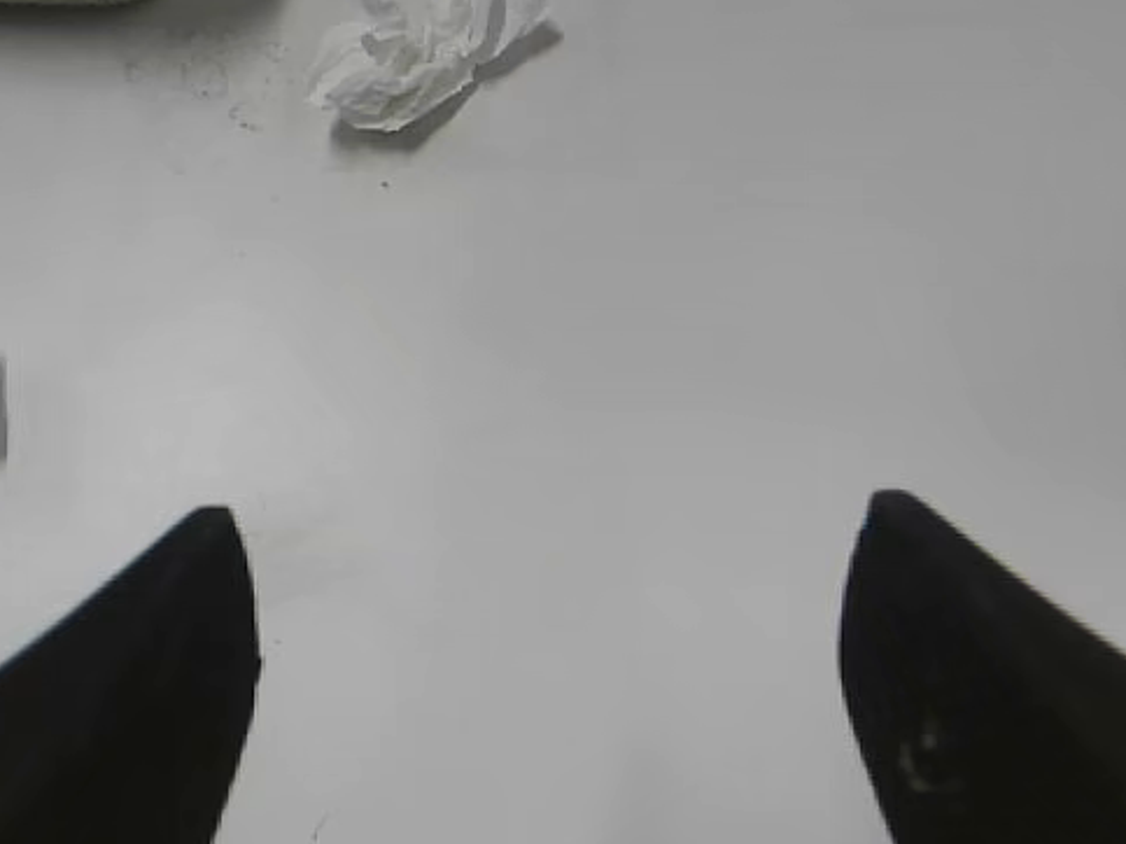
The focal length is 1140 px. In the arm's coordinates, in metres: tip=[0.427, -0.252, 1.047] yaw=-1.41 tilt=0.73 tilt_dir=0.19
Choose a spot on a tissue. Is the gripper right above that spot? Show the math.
Tissue: pixel (385, 71)
Going straight down, the gripper lands at: (563, 675)
Error right in the image ~ -0.060 m
Error up in the image ~ 0.204 m
Image right, in the arm's axes = (cos(yaw), sin(yaw)) = (cos(-1.41), sin(-1.41)) = (0.160, -0.987)
Image up, in the arm's axes = (-sin(yaw), cos(yaw)) = (0.987, 0.160)
Move = error right * image right + error up * image up = -0.060 * (0.160, -0.987) + 0.204 * (0.987, 0.160) = (0.192, 0.092) m
New position = tip + move = (0.427, -0.252) + (0.192, 0.092) = (0.619, -0.160) m
Distance to move = sqrt(0.192**2 + 0.092**2) = 0.213 m
Lined up (within 0.02 m)? 0.213 >= 0.02, so no
